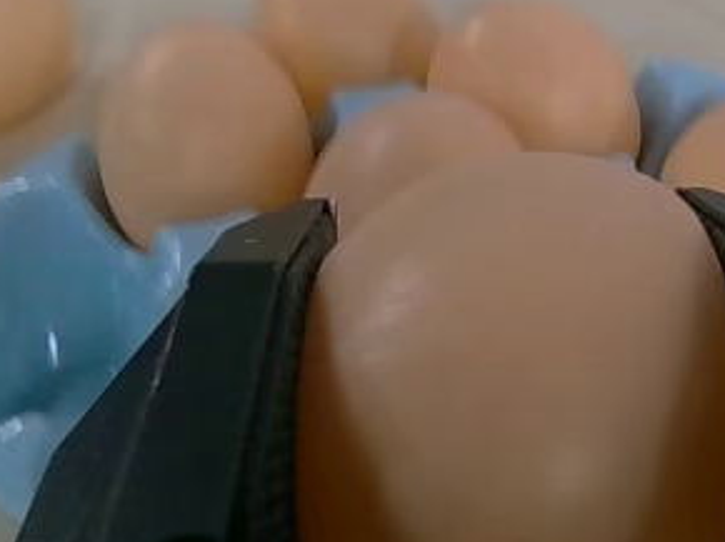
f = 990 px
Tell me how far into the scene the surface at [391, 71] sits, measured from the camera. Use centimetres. That's 21.4 centimetres.
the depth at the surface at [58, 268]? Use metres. That's 0.185 metres.
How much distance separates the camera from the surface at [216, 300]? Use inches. About 2.9 inches from the camera.
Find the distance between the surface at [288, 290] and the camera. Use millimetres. I'd estimate 78 millimetres.
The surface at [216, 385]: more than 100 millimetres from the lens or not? No.
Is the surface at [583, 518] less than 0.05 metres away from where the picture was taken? No.
